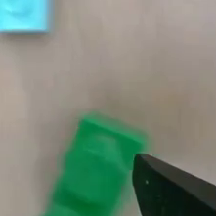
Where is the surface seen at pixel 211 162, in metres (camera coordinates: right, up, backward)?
(0.043, -0.024, -0.152)

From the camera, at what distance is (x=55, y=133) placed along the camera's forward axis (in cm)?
16.2

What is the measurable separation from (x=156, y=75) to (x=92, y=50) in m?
0.032

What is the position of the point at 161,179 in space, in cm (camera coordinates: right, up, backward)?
(1.4, -1.9, -9.1)

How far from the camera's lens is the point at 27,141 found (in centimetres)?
16.5

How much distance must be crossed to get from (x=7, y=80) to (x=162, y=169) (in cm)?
10.1

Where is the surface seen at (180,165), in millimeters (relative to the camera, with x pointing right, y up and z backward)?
(31, -26, -154)

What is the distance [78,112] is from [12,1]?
6.3 centimetres

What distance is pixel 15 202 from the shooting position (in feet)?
0.563

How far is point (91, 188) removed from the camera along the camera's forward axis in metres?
0.126

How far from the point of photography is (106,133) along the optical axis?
0.136 meters

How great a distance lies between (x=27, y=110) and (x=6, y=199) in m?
0.054

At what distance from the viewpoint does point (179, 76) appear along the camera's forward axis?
14.9 centimetres

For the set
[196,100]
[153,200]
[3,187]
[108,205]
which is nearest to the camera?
[153,200]

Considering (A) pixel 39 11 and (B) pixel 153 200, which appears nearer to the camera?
(B) pixel 153 200

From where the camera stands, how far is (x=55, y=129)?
0.162m

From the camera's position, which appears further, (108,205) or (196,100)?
(196,100)

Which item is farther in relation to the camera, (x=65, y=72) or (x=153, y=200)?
(x=65, y=72)

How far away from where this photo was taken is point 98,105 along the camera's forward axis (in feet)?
0.514

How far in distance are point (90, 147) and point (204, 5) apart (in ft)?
0.247

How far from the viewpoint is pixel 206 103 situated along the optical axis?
14.9 cm

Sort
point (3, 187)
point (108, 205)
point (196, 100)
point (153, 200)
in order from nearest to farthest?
point (153, 200), point (108, 205), point (196, 100), point (3, 187)

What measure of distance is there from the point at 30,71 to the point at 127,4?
0.056 m
